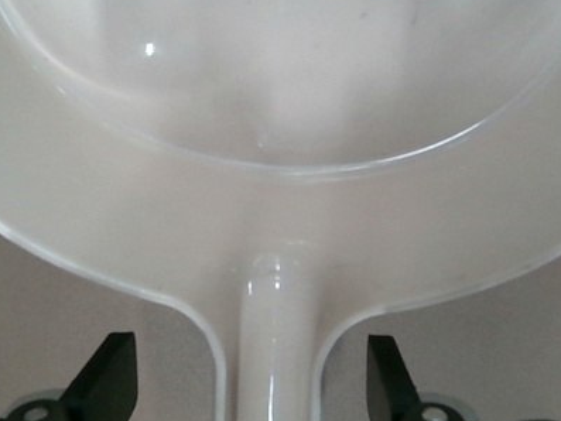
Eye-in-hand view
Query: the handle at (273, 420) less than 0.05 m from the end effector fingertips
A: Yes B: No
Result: A: Yes
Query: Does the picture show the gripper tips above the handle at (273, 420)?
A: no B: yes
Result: B: yes
